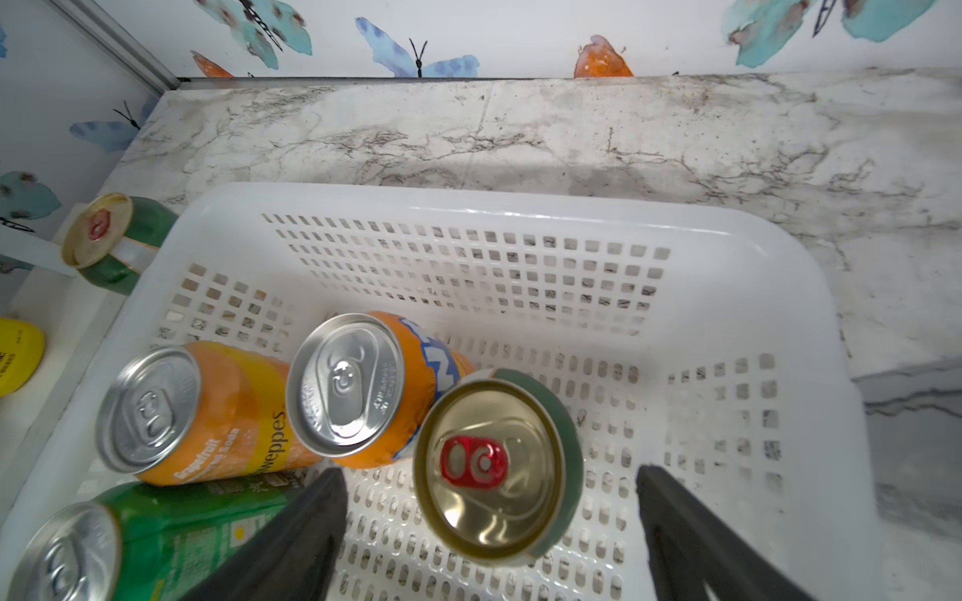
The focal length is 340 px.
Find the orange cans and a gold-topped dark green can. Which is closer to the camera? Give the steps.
Orange cans: at (343, 385), depth ≈ 13.6 cm
Gold-topped dark green can: at (492, 520), depth ≈ 11.1 cm
Depths: 11.1 < 13.6
Answer: gold-topped dark green can
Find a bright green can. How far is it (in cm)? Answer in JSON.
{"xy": [156, 541], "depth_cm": 14.3}
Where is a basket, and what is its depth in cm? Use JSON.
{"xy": [468, 208], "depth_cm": 17.2}
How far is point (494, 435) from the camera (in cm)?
11.8
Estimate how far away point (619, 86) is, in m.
0.309
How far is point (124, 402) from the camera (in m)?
0.159
